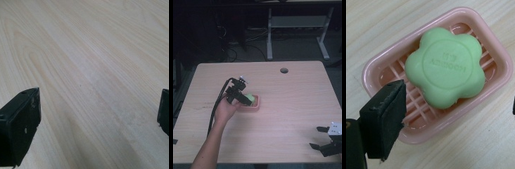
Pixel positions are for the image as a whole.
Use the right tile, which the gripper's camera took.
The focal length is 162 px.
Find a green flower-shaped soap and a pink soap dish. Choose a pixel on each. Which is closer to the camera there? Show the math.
Green flower-shaped soap: pixel (446, 67), depth ≈ 12.1 cm
Pink soap dish: pixel (500, 58), depth ≈ 15.0 cm
Depths: 12.1 < 15.0
Closer: green flower-shaped soap
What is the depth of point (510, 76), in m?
0.145
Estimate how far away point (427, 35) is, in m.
0.130
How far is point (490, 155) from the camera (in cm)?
16.4
